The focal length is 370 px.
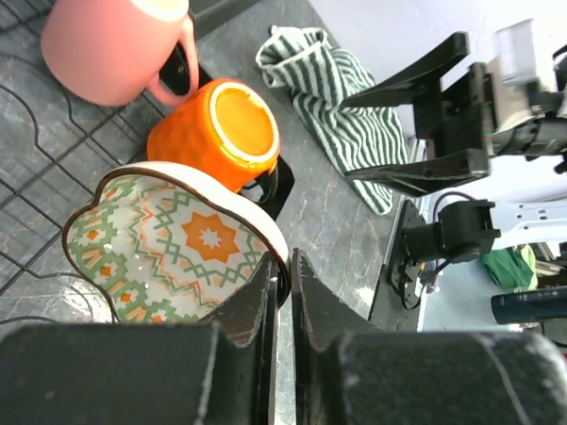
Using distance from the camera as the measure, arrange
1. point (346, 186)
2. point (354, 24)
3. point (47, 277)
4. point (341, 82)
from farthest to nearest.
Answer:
1. point (354, 24)
2. point (346, 186)
3. point (341, 82)
4. point (47, 277)

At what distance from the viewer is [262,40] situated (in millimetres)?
535

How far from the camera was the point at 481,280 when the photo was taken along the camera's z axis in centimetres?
87.1

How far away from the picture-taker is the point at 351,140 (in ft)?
1.893

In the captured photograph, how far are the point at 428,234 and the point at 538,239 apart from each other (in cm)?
15.1

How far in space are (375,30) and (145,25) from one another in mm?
586

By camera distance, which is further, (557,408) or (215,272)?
(215,272)

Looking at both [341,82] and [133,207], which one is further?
[341,82]

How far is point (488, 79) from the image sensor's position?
294mm

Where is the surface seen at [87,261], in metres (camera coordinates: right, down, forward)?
(-0.093, 0.023, 0.176)

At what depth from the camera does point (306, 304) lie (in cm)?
8.8

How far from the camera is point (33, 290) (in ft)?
0.859

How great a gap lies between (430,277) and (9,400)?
697 millimetres

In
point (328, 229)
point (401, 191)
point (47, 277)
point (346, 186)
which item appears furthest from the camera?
point (346, 186)

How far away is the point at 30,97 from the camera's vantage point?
0.963ft

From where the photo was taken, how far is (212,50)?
1.500 feet

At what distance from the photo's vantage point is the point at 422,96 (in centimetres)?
35.6

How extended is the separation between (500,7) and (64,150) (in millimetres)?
696

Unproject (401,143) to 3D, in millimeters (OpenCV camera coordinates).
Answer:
(219, -128, 682)

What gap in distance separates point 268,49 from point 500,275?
32.05 inches

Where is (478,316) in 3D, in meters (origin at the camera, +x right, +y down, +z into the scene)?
(0.429, 0.228, 0.800)

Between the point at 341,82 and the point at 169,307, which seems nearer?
the point at 169,307

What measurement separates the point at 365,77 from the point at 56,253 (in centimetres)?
51.5
